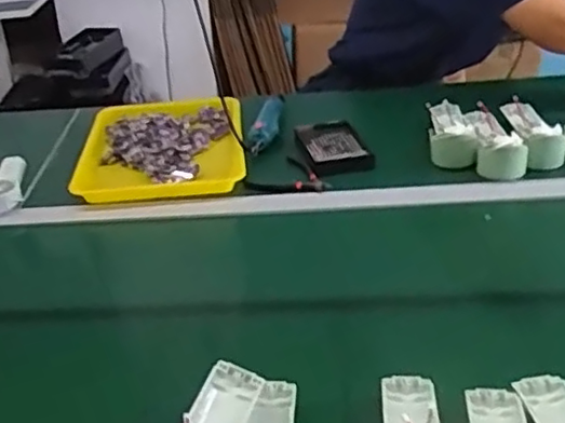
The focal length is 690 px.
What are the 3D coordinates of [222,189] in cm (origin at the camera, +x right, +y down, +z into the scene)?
(-8.4, -3.0, 94.4)

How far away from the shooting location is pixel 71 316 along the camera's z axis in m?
0.747

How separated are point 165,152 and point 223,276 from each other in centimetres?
22.8

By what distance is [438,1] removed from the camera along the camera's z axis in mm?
1177

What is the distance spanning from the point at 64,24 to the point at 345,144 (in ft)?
4.695

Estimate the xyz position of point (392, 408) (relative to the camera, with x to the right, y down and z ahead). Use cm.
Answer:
(9.2, 16.6, 59.0)

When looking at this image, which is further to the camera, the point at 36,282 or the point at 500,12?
the point at 500,12

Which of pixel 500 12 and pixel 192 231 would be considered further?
pixel 500 12

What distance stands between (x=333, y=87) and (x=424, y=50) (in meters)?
0.183

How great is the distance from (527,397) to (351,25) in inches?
36.26

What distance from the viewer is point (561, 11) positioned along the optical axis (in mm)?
1059

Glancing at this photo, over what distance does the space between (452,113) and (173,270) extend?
0.488 m

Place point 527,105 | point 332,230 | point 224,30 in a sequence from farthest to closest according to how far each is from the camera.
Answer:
point 224,30 > point 527,105 > point 332,230

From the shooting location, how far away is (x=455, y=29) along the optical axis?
3.810 ft

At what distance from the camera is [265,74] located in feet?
7.554

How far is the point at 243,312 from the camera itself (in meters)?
0.756

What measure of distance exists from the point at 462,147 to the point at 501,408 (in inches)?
18.46

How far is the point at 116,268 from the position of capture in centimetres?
92.9

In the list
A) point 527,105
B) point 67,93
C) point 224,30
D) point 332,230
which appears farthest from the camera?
point 224,30

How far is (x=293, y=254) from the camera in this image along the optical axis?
90.8cm

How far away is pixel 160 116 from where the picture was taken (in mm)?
1148

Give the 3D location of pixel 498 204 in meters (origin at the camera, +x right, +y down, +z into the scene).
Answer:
(0.269, -0.009, 0.897)

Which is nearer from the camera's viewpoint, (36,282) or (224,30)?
(36,282)
